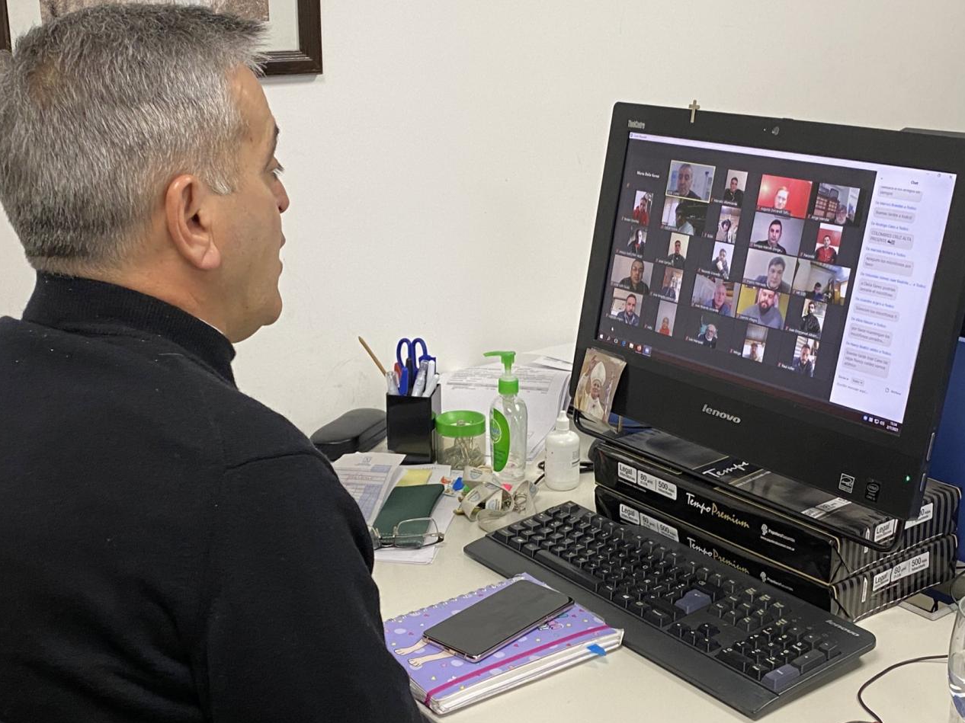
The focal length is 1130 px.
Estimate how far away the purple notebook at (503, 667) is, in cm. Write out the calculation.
Endpoints: (412, 693), (603, 621)
Physical size ≈ 22.6 cm
Size in pixels = √((603 − 412)² + (693 − 621)²) = 204 px
Depth = focal length × physical size ÷ size in pixels = 1130 × 22.6 ÷ 204 = 125.2 cm
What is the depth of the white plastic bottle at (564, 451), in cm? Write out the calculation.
Endpoints: (562, 411), (562, 491)
Physical size ≈ 12.3 cm
Size in pixels = 491 − 411 = 80 px
Depth = focal length × physical size ÷ size in pixels = 1130 × 12.3 ÷ 80 = 173.7 cm
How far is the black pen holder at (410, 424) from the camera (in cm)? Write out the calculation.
Endpoints: (413, 395), (413, 463)
Physical size ≈ 11.2 cm
Size in pixels = 463 − 395 = 68 px
Depth = focal length × physical size ÷ size in pixels = 1130 × 11.2 ÷ 68 = 186.1 cm
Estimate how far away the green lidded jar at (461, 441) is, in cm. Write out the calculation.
Endpoints: (460, 410), (460, 471)
Physical size ≈ 10.0 cm
Size in pixels = 471 − 410 = 61 px
Depth = focal length × physical size ÷ size in pixels = 1130 × 10.0 ÷ 61 = 185.2 cm
